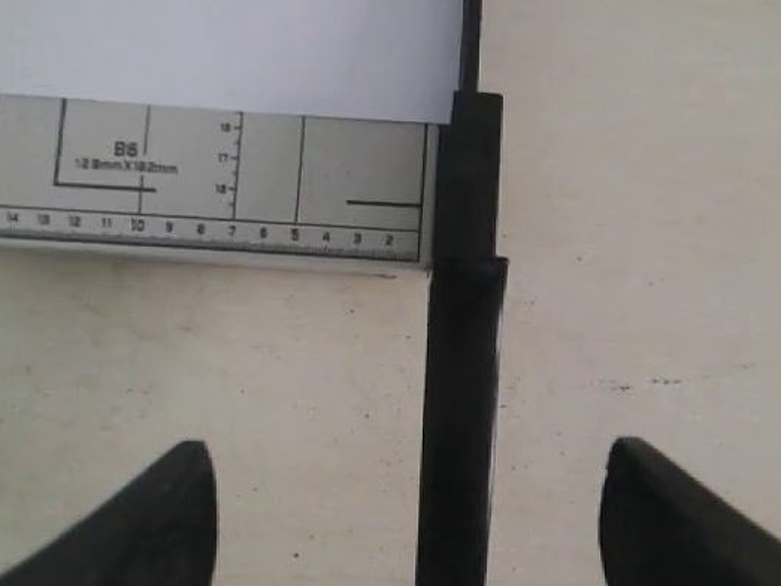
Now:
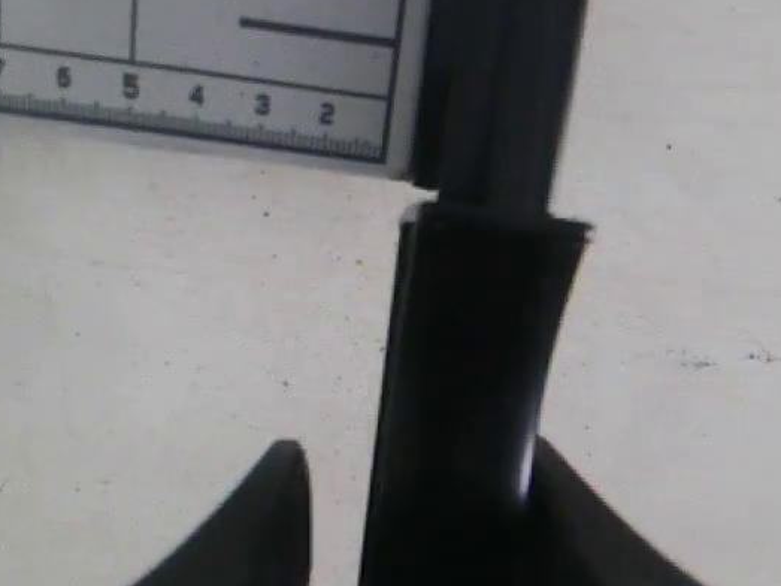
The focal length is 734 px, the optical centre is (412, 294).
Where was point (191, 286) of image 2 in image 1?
[310, 357]
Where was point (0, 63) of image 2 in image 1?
[234, 228]
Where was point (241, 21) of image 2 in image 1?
[347, 201]
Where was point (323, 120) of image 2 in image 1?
[387, 243]
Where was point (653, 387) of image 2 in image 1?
[596, 405]
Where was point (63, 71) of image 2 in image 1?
[263, 229]
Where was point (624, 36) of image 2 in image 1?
[547, 201]
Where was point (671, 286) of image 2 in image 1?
[596, 339]
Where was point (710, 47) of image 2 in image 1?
[595, 203]
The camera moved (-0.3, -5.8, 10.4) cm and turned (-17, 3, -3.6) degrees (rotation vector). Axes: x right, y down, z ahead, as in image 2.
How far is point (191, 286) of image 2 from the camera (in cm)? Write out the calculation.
Match in image 1: (310, 357)
Lens distortion: small
Corrected for the turn = (310, 357) rotated by (17, -3, 3.6) degrees = (271, 128)
Disparity in y = 128 − 286 = -158 px
Pixels from centre = 128 − 294 = -166 px
Depth = (focal length × move down − pixels from centre × move ahead) ÷ disparity = (734 × (-5.8) − (-166) × 10.4) ÷ (-158) = (-4257.2 − (-1726.4)) ÷ (-158) = -2530.8 ÷ (-158) = 16.0 cm
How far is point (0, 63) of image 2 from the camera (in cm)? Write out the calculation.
Match in image 1: (234, 228)
Lens distortion: small
Corrected for the turn = (234, 228) rotated by (17, -3, 3.6) degrees = (189, -21)
Disparity in x = 189 − 0 = 189 px
Pixels from centre = 189 − 412 = -223 px
Depth = (focal length × move right − pixels from centre × move ahead) ÷ disparity = (734 × (-0.3) − (-223) × 10.4) ÷ 189 = (-220.2 − (-2319.2)) ÷ 189 = 2099 ÷ 189 = 11.1 cm
